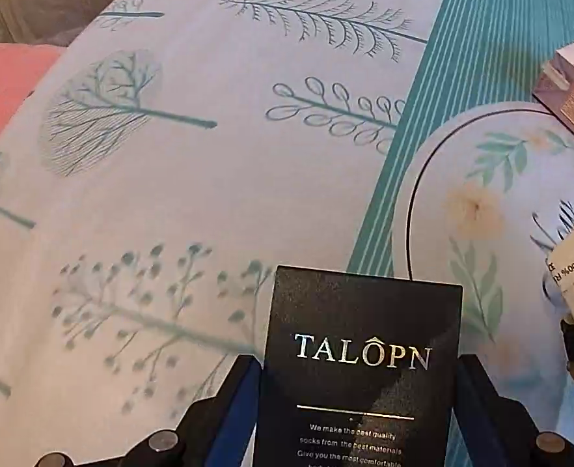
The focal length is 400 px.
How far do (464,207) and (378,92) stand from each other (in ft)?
0.261

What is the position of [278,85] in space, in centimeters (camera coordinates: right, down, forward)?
(-0.7, -8.1, 21.0)

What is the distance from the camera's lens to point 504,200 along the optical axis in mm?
174

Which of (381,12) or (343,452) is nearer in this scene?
(343,452)

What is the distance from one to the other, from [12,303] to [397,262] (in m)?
0.190

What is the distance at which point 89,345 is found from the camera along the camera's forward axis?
0.517 feet

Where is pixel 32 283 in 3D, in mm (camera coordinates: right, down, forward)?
(-129, 22, 171)

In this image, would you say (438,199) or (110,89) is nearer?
(438,199)

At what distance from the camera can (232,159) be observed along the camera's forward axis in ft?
0.624

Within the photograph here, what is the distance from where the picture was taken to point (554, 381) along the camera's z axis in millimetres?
138

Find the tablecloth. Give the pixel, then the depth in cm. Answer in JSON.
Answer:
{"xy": [249, 97], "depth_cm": 20.7}

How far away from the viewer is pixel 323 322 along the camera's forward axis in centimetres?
11.7

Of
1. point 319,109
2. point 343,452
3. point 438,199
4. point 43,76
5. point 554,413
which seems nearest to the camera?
point 343,452

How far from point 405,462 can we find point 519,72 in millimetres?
236

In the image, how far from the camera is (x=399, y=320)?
0.372 feet

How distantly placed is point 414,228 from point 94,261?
148 millimetres

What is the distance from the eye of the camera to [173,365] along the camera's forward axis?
0.153 metres

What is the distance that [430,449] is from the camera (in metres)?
0.096
